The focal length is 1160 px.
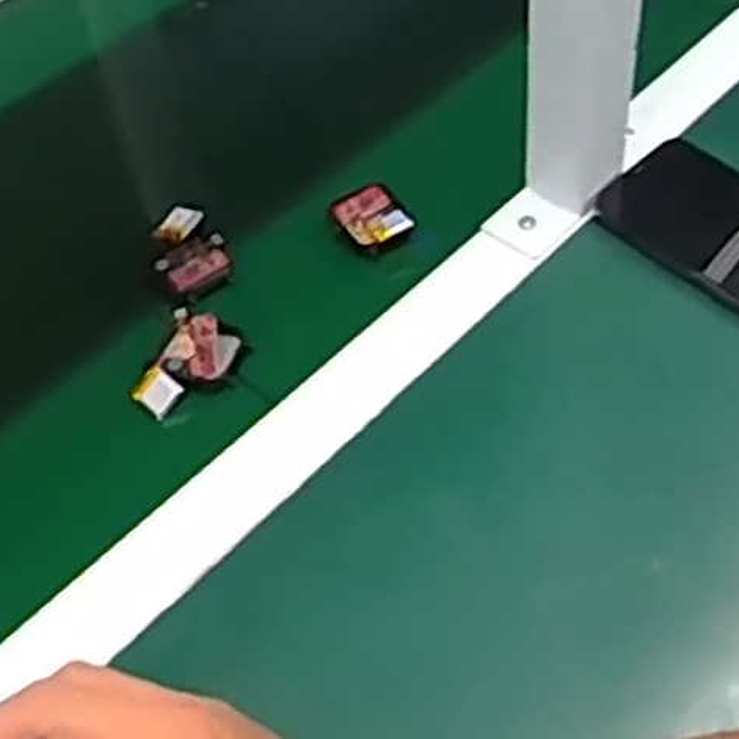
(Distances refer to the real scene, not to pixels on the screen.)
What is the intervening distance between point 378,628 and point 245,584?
5.9cm

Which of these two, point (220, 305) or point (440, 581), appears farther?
point (220, 305)

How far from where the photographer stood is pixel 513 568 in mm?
500

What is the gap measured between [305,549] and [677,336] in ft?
0.68

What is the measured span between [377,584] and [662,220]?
9.98 inches

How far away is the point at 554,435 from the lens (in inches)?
20.95

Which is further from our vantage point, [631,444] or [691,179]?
[691,179]

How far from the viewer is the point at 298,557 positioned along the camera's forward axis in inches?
19.89

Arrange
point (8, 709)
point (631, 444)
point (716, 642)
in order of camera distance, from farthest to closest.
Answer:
point (631, 444), point (716, 642), point (8, 709)

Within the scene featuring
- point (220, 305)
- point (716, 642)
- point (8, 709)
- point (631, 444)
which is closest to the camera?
point (8, 709)

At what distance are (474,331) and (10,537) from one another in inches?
9.15

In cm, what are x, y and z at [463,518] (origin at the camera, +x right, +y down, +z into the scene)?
(4.2, 6.5, 51.1)

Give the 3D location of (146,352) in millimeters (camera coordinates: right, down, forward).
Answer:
(-109, -9, 580)

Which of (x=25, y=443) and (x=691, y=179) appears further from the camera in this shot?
(x=691, y=179)

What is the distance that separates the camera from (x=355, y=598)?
19.58 inches

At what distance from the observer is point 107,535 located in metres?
0.56

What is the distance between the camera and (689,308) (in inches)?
22.36

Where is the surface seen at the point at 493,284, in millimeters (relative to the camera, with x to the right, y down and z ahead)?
(64, -44, 599)

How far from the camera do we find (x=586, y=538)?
504 millimetres

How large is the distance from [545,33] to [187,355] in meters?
0.23

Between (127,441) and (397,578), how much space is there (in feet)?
0.50

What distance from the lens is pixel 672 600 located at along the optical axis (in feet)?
1.59

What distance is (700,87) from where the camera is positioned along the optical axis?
1413 millimetres
